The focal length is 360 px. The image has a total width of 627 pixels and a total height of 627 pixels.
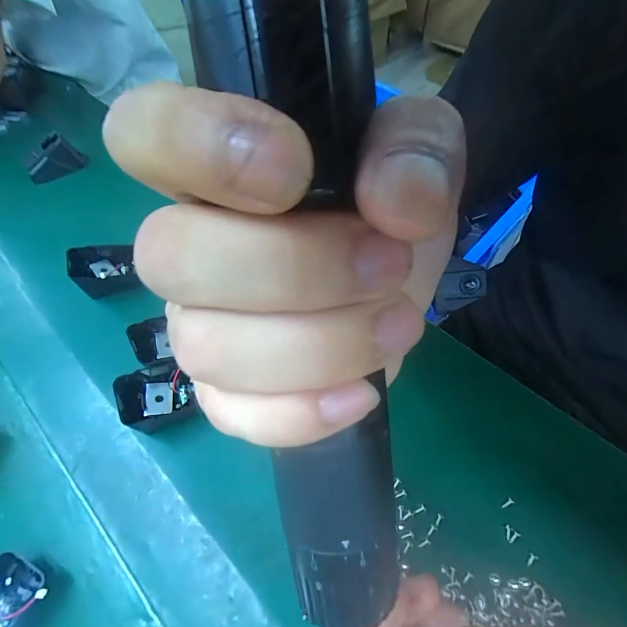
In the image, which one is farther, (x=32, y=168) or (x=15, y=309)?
(x=32, y=168)

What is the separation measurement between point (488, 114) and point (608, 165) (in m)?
0.084

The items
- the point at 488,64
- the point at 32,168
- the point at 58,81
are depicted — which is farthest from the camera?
the point at 58,81

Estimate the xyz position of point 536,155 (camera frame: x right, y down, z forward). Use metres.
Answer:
(0.153, -0.108, 0.249)

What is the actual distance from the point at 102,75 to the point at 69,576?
2.550 feet

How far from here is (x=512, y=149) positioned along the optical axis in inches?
9.88

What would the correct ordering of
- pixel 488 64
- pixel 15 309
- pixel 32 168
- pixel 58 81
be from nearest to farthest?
pixel 488 64, pixel 15 309, pixel 32 168, pixel 58 81

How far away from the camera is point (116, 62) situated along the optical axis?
67.1 cm

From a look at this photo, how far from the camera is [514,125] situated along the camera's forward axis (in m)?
0.244

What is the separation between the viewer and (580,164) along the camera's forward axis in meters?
0.243

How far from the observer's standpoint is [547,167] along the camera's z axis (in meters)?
0.252

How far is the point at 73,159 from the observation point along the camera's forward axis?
0.477 metres

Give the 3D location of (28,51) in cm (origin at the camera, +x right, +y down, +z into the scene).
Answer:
(-46.7, -42.9, 59.5)

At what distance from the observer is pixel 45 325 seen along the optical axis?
0.386m

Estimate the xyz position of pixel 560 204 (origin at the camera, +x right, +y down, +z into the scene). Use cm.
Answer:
(17.8, -7.9, 26.1)

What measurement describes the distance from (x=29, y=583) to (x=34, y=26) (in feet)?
2.384

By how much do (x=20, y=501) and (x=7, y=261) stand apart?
0.289 meters

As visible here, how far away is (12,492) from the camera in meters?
0.279

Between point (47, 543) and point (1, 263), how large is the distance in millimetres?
321

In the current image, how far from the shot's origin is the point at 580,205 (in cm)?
25.5

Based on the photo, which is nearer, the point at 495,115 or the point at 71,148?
the point at 495,115

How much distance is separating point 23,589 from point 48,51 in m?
0.761

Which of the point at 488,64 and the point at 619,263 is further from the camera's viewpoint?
the point at 619,263
